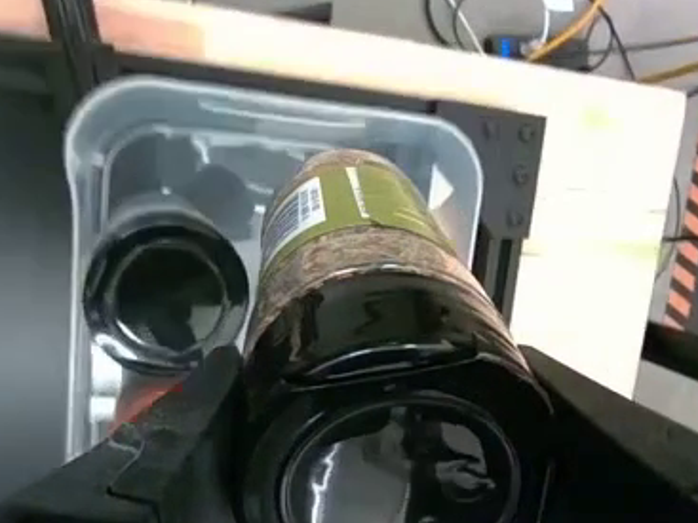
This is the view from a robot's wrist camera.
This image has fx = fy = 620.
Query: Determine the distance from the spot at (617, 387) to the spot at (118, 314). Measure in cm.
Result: 31.7
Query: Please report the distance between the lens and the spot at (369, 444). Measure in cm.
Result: 7.7
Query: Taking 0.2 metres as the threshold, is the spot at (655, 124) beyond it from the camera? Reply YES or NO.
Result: YES
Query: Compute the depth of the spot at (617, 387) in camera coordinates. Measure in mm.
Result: 379
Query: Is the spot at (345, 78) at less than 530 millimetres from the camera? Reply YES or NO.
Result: YES
